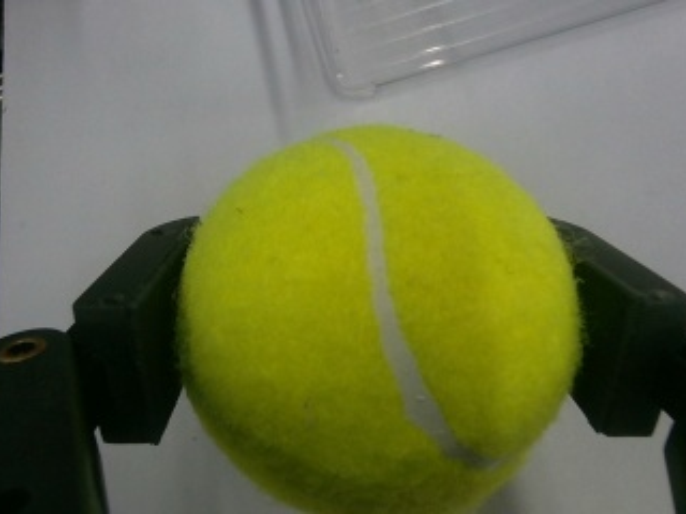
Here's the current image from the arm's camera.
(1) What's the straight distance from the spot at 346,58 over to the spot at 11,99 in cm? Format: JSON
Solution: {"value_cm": 15}
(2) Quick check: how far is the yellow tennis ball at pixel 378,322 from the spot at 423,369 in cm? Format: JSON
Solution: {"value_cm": 1}
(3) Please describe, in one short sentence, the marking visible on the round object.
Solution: A pale, curved seam runs across its fuzzy surface.
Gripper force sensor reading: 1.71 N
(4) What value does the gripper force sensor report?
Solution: 1.71 N
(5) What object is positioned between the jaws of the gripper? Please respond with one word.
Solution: Ball
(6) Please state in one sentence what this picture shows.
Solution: The picture shows a yellow tennis ball between two dark gripper jaws above a pale surface, with part of a clear plastic object visible at the top.
